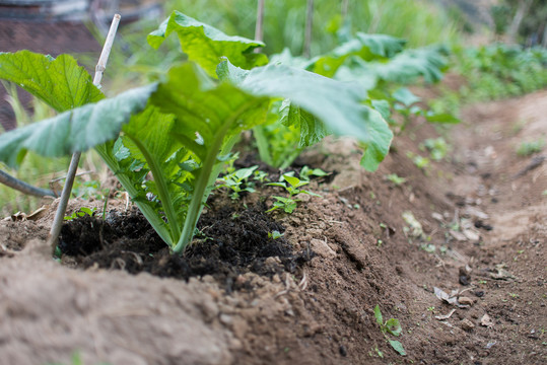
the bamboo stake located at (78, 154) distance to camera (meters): 0.761
